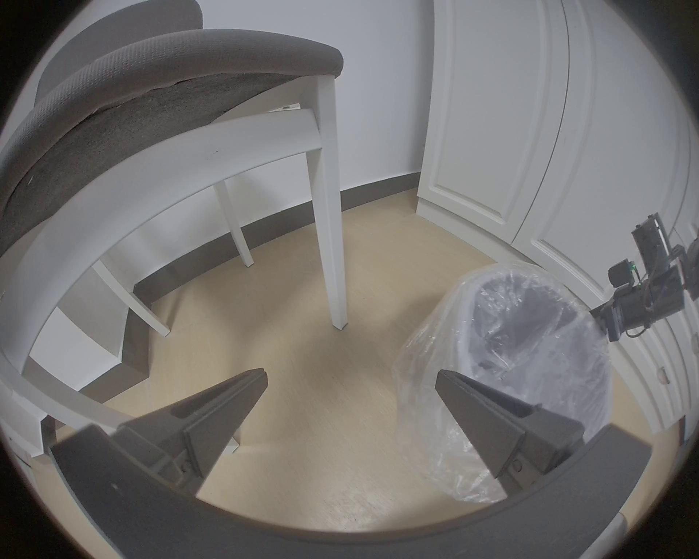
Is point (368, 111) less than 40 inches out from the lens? Yes.
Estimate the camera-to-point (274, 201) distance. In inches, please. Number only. 23.0
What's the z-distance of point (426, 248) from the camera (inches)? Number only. 24.1
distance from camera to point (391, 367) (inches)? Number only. 14.0
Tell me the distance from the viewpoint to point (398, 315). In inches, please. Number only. 17.3
